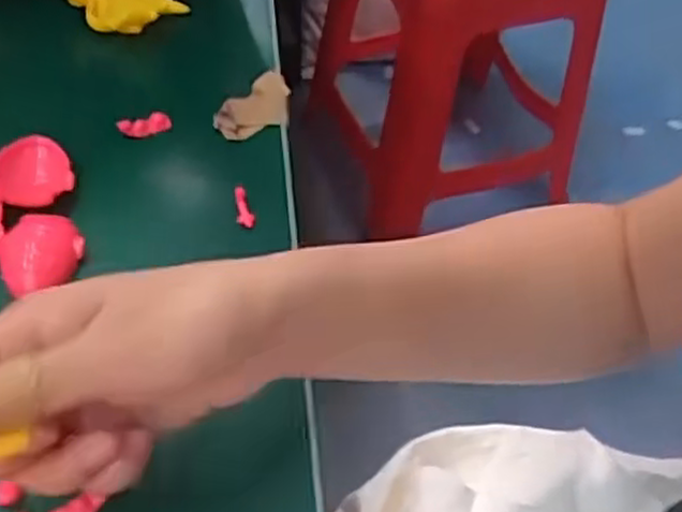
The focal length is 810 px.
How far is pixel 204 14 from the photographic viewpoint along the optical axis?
1.691ft

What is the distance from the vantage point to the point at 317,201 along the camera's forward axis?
4.284ft

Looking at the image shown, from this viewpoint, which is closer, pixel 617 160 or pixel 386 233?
pixel 386 233

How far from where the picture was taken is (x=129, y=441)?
27.5 cm

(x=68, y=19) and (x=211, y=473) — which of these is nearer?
(x=211, y=473)

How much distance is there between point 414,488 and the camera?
18.05 inches

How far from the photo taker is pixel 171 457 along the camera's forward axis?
1.042 ft

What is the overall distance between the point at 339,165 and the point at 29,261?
943 mm

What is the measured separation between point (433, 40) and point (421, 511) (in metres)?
0.832

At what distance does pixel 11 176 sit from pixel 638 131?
5.458 ft

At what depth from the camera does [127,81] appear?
50.7 centimetres

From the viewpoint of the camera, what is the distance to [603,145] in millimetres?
1826

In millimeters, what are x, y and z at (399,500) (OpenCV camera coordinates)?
(32, 134, 453)

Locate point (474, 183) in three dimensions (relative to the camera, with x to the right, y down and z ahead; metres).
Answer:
(0.223, -0.123, 1.361)

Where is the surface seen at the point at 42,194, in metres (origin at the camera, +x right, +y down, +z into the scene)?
(-0.148, -0.030, 0.395)

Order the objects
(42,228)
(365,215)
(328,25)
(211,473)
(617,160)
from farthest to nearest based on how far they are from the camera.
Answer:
(617,160), (328,25), (365,215), (42,228), (211,473)

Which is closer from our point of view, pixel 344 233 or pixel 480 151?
pixel 344 233

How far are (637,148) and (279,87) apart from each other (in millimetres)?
1551

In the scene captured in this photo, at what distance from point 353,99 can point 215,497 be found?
145.7cm

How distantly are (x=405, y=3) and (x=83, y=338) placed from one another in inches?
36.99

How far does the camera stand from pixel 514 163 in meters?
1.409

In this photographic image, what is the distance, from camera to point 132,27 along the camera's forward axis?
47.2 centimetres

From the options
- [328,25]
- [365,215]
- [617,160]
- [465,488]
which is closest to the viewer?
[465,488]
